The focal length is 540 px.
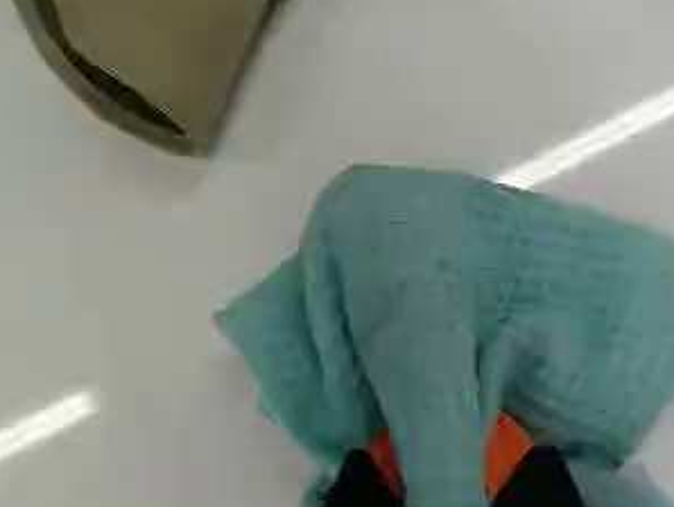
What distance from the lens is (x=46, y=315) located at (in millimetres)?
256

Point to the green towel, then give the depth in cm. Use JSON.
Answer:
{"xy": [573, 299], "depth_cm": 19.4}

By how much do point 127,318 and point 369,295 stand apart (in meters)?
0.122

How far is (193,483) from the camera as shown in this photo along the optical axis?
0.715 ft

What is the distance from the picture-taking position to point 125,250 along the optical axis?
0.851 feet

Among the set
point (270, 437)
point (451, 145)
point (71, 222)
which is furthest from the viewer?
point (71, 222)

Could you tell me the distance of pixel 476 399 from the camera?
0.514 ft

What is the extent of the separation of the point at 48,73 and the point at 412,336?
0.233 metres

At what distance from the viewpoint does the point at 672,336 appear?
194 millimetres

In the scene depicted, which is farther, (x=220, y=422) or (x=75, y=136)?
(x=75, y=136)

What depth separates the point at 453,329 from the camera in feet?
0.536

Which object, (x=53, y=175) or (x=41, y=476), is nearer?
(x=41, y=476)

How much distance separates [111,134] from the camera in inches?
11.07

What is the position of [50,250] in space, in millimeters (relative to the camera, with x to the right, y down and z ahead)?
(-122, 1, 267)

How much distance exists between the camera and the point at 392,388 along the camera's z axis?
0.157 metres

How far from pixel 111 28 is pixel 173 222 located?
7.9 centimetres

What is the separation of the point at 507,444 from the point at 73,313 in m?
0.193

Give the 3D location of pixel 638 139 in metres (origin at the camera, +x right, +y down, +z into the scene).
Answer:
(0.134, -0.052, 0.229)
